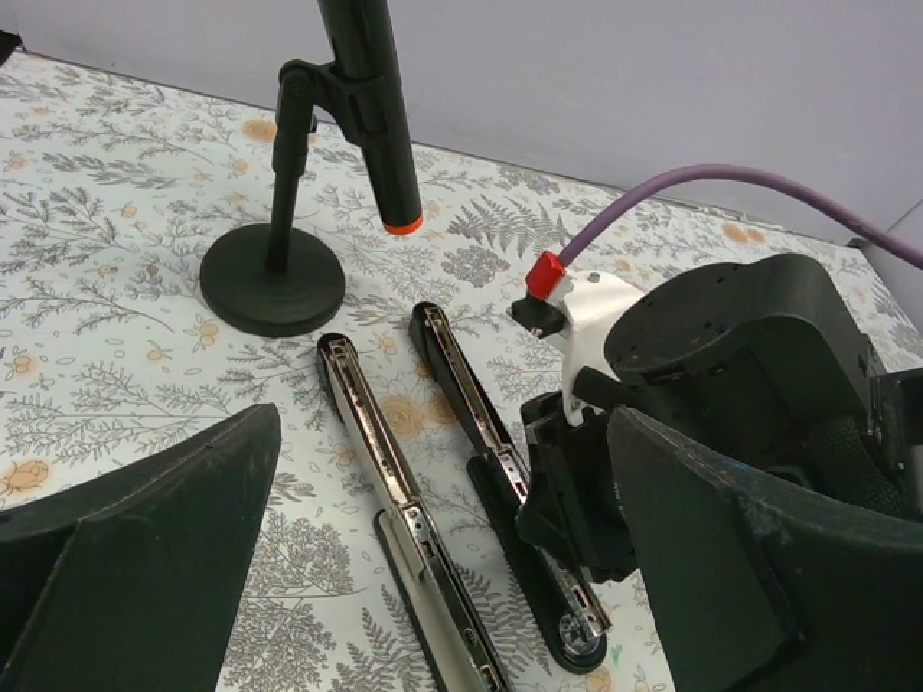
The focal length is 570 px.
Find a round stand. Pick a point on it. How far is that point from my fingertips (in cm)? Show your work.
Where the fingertips would meet: at (444, 419), depth ≈ 14.9 cm
Round stand: at (290, 303), depth ≈ 44.3 cm
Forward = object depth − fingertip depth = 44.3 − 14.9 = 29.4 cm
Right of the fingertips ≈ -12.3 cm
Down from the fingertips ≈ -5.5 cm
Straight-line distance = √(forward² + right² + down²) = √(29.4² + (-12.3)² + (-5.5)²) = 32.3 cm
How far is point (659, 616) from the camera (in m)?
0.12
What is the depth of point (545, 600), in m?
0.37
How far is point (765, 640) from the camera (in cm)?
7.8
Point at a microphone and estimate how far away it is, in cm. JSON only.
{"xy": [356, 25], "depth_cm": 30.4}
